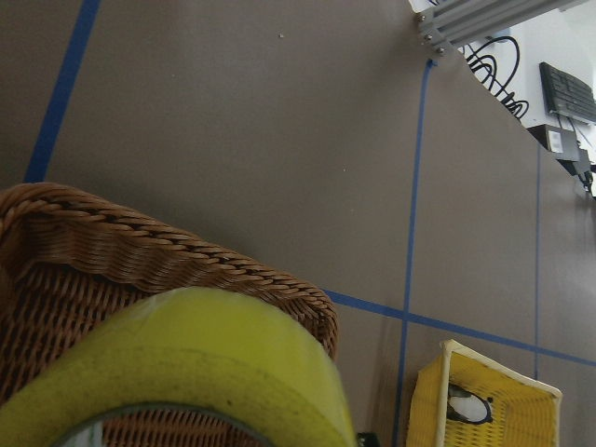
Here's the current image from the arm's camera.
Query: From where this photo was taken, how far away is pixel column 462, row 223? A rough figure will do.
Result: Around 621mm.
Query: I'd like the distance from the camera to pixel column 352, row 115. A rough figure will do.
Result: Around 479mm.
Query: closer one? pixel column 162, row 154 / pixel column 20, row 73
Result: Pixel column 20, row 73.
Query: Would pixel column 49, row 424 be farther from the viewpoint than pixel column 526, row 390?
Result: No.
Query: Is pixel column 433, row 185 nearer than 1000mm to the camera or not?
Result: Yes.
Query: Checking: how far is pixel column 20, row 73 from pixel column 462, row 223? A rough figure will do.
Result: Around 547mm.
